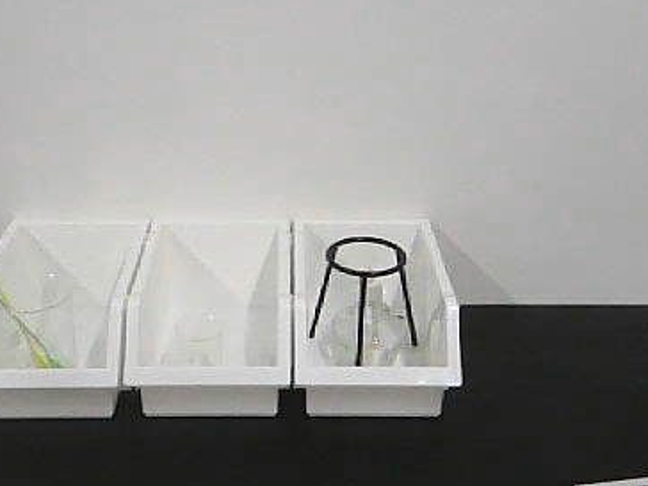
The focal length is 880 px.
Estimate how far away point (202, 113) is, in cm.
93.9
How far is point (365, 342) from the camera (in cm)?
91.4
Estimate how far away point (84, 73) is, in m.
0.919
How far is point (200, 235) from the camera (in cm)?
98.8
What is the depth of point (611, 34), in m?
0.914
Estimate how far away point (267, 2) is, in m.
0.893
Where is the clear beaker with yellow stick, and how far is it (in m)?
(43, 319), 0.994 m
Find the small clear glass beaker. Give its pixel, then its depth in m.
(200, 330), 0.972 m
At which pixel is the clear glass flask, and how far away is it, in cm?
(383, 328), 91.3 cm
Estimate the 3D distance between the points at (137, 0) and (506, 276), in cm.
51.2
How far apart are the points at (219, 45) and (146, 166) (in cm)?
15.6
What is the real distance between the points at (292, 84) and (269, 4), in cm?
8.7
